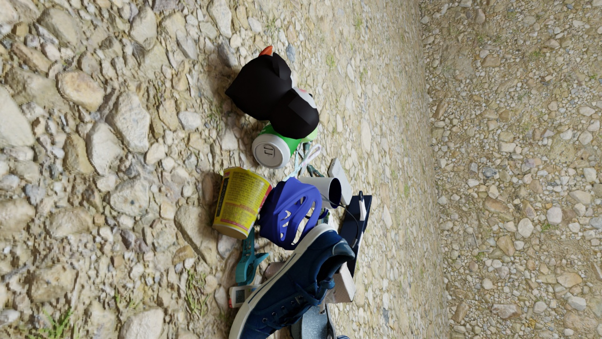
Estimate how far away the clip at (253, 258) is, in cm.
85.5
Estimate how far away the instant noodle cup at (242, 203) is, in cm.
81.2
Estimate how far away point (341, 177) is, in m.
1.351
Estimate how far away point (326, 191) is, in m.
1.055
